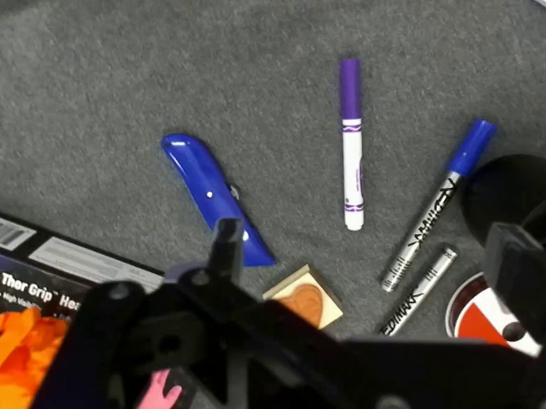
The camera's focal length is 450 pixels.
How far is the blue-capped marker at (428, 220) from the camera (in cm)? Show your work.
True size ~ 16.3 cm
Edge pixels: (387, 291), (487, 121)
Size in the image = sqrt((487 - 387)**2 + (291 - 121)**2) = 197 px
Distance = focal length * true size / size in the image = 450 * 16.3 / 197 = 37.2 cm
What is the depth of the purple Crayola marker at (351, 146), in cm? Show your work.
True size ~ 13.8 cm
Edge pixels: (349, 58), (353, 230)
Size in the image = sqrt((353 - 349)**2 + (230 - 58)**2) = 172 px
Distance = focal length * true size / size in the image = 450 * 13.8 / 172 = 36.1 cm
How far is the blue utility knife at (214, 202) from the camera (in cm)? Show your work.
True size ~ 3.1 cm
Edge pixels: (200, 211), (232, 192)
Size in the image = sqrt((232 - 200)**2 + (211 - 192)**2) = 37 px
Distance = focal length * true size / size in the image = 450 * 3.1 / 37 = 37.7 cm
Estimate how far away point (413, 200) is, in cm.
38.3
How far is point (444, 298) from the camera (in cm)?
40.8
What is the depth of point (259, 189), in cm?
38.3
